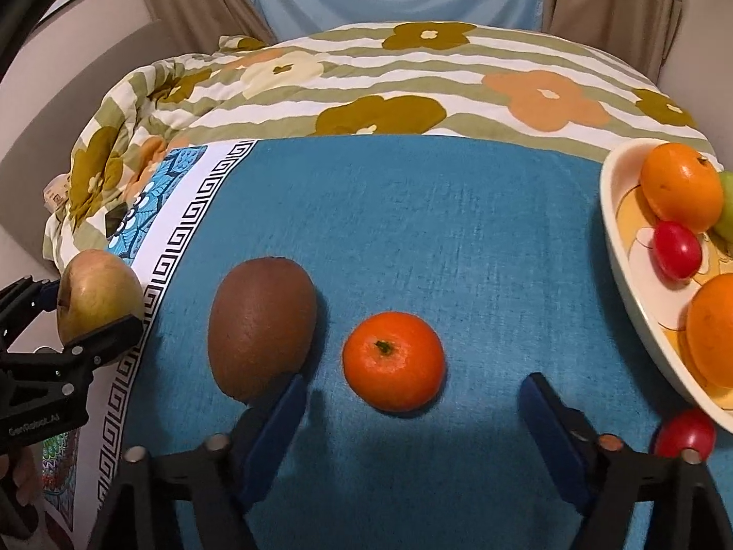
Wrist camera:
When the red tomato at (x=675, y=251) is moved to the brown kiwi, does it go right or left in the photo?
Left.
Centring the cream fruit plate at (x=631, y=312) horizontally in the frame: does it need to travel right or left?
Left.
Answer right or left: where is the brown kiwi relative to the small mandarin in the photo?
Left.
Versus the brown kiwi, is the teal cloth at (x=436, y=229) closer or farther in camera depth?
Farther.
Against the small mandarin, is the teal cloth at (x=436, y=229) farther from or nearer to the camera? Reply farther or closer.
Farther.
